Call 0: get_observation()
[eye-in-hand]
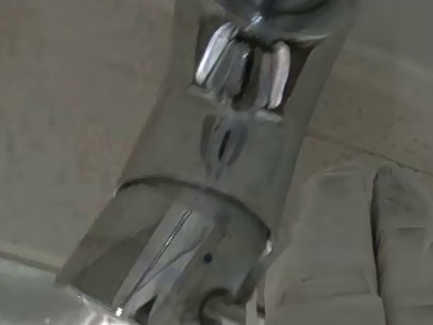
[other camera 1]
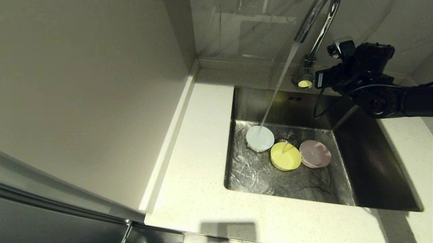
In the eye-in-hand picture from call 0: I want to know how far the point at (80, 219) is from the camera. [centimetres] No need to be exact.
23 cm

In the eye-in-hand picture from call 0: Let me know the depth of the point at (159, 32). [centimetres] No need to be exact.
27 cm

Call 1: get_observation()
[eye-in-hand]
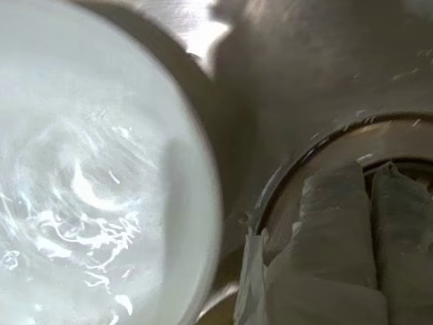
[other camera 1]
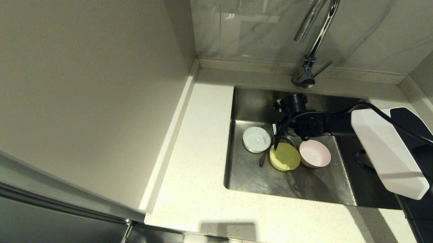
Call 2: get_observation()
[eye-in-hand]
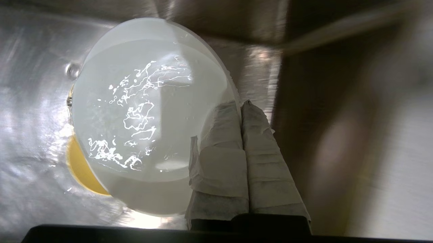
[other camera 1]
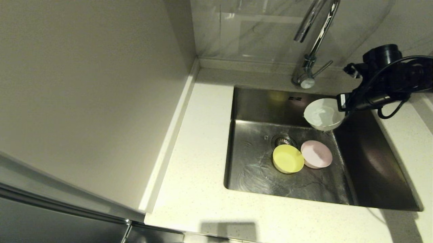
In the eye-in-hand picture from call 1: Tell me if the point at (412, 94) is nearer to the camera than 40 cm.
Yep

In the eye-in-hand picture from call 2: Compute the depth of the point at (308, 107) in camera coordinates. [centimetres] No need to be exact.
29 cm

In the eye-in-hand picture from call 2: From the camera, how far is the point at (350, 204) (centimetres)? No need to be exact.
21 cm

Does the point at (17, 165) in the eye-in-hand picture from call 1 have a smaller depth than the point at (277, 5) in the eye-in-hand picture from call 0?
Nope

